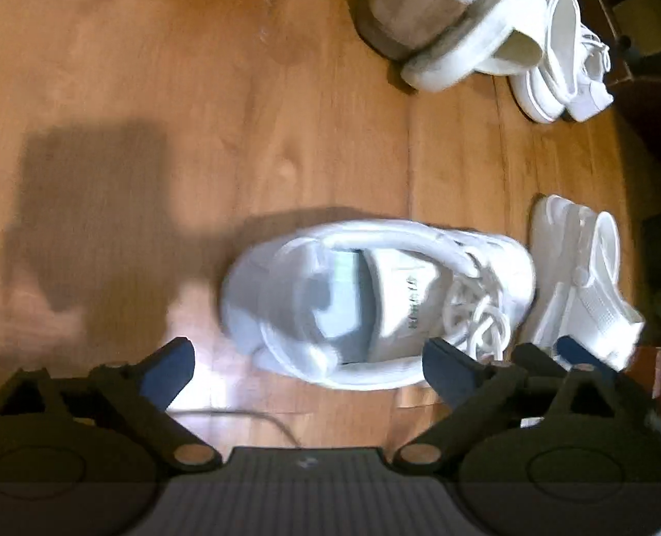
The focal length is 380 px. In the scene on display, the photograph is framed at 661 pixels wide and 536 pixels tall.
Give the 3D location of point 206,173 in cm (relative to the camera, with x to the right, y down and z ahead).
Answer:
(-7.1, -5.5, 21.0)

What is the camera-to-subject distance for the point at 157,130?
0.196m

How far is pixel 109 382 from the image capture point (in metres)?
0.078

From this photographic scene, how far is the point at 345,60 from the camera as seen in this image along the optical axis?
266 mm

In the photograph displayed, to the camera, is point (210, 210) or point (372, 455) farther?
point (210, 210)

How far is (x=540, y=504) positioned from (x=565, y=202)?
396 mm

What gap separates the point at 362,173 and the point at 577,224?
237 millimetres

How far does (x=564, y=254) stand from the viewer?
33.2cm

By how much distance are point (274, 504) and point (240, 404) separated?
17.7 cm

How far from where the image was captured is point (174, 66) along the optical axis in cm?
20.0

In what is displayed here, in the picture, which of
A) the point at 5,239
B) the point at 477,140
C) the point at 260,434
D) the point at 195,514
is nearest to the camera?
the point at 195,514

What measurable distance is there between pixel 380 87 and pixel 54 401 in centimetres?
29.4

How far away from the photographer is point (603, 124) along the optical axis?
570 millimetres

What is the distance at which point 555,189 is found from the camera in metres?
0.419

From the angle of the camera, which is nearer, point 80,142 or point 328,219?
point 80,142

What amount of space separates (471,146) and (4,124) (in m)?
0.367

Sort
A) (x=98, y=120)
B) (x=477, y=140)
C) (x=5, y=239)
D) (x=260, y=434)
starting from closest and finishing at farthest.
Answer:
(x=5, y=239)
(x=98, y=120)
(x=260, y=434)
(x=477, y=140)

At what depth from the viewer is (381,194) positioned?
27.4 cm

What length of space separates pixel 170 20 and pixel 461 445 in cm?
26.9

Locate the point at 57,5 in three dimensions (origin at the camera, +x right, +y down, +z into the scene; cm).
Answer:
(-17.3, -17.0, 15.6)

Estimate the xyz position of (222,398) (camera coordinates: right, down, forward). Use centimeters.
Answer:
(-6.2, 7.6, 21.0)

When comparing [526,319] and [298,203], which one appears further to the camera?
[526,319]

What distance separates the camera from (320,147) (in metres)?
0.250
